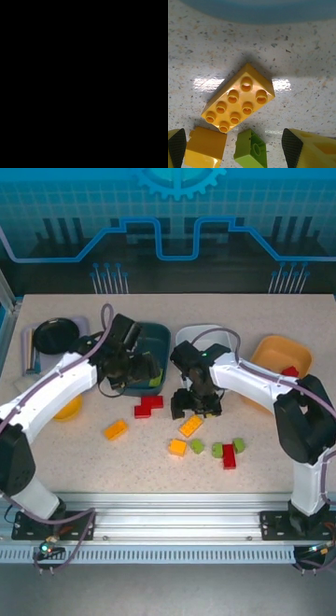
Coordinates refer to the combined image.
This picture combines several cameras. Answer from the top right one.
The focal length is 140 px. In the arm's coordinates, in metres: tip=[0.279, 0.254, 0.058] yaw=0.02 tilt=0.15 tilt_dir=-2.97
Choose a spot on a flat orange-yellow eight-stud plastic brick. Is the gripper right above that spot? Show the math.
Flat orange-yellow eight-stud plastic brick: at (238, 98)
Going straight down, the gripper lands at: (238, 108)
Error right in the picture ~ 0.000 m
Error up in the picture ~ 0.012 m
Picture right, in the arm's axes = (cos(yaw), sin(yaw)) = (cos(0.02), sin(0.02)) = (1.000, 0.020)
Picture up, in the arm's axes = (-sin(yaw), cos(yaw)) = (-0.020, 1.000)
Move = error right * picture right + error up * picture up = 0.000 * (1.000, 0.020) + 0.012 * (-0.020, 1.000) = (0.000, 0.012) m
Target = tip + move = (0.279, 0.254) + (0.000, 0.012) = (0.279, 0.266) m
Length of the move = sqrt(0.000**2 + 0.012**2) = 0.012 m
Lined up (within 0.02 m)? 0.012 < 0.02, so yes
